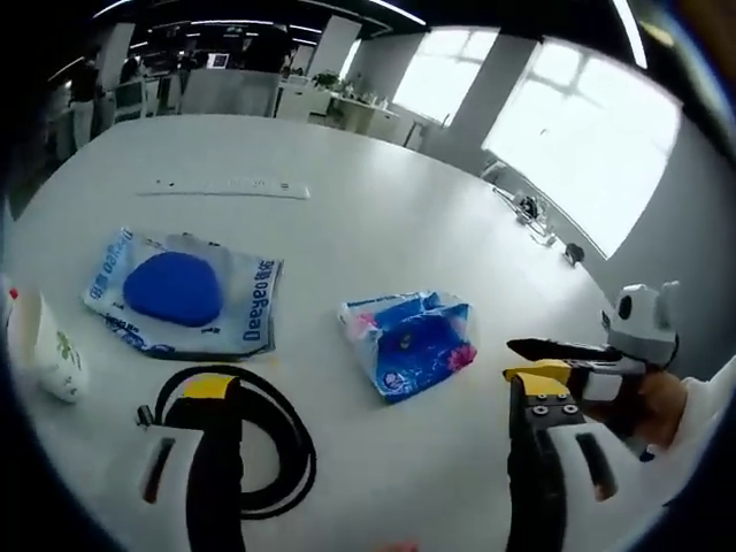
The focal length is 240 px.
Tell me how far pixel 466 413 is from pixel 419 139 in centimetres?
306.6

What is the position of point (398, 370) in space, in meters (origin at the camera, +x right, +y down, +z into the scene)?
(0.021, 0.088, 0.207)

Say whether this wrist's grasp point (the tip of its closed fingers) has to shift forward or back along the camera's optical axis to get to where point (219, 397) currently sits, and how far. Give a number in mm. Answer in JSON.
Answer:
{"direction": "back", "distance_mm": 52}

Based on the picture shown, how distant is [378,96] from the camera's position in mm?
3687

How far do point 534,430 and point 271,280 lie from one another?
0.710ft

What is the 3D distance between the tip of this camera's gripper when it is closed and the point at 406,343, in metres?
0.104

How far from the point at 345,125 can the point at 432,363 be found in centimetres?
379.7

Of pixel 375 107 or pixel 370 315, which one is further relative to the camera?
pixel 375 107

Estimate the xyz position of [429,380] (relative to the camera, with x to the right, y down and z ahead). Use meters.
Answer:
(0.052, 0.101, 0.212)

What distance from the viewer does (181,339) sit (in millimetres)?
141

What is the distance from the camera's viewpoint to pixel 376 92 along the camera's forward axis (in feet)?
12.206

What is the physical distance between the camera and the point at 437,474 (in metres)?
0.148

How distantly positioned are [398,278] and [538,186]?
2.261 metres

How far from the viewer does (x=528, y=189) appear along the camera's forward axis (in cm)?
183.9

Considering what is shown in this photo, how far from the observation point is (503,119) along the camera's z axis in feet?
6.353

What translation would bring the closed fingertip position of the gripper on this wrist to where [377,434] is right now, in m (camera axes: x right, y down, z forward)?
(0.004, 0.078, 0.039)

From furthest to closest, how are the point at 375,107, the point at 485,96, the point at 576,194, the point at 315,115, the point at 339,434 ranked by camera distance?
1. the point at 315,115
2. the point at 375,107
3. the point at 485,96
4. the point at 576,194
5. the point at 339,434

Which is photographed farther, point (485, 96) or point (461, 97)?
point (461, 97)

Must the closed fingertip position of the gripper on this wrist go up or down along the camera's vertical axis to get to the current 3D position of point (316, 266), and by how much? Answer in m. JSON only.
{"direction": "up", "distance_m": 0.059}

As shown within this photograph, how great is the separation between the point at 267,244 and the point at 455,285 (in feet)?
0.880

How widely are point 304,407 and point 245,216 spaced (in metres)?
0.246

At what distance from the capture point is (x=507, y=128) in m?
1.934

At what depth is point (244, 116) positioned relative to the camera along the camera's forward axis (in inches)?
24.84

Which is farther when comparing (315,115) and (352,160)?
(315,115)

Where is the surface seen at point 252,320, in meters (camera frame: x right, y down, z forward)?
(-0.100, 0.038, 0.176)

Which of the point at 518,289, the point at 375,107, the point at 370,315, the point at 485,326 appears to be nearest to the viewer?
the point at 370,315

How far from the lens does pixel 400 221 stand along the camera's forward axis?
0.429 metres
